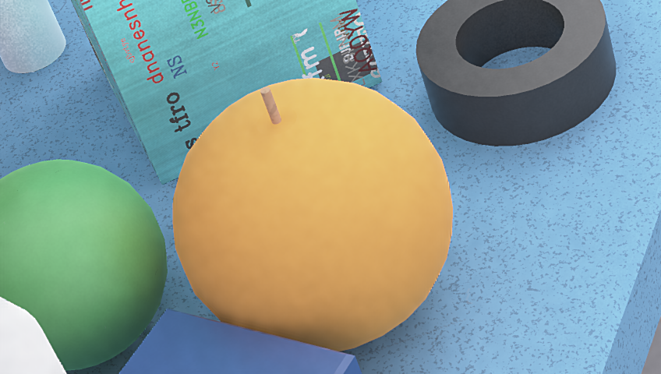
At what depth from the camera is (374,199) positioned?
1.494ft

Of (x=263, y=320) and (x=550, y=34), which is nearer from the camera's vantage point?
(x=263, y=320)

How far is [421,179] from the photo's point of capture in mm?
466

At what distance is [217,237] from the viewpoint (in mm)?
460

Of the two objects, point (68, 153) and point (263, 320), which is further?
point (68, 153)

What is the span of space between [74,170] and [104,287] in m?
0.034

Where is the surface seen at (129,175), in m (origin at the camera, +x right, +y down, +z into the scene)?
(-0.061, -0.003, 0.574)

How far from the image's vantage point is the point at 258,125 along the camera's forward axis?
46.7 centimetres

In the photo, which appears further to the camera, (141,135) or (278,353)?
(141,135)

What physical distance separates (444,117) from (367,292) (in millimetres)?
101

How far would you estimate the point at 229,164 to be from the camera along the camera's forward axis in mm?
463

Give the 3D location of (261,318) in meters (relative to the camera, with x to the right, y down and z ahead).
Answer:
(-0.017, 0.032, 0.465)

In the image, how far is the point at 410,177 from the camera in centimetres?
46.3

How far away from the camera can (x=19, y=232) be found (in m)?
0.482

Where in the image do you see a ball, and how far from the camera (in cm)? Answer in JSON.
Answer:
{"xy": [80, 258], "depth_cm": 48.1}

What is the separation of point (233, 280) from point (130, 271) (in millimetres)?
39

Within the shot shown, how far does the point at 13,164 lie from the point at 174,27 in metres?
0.089

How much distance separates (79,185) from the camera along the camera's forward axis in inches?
19.29
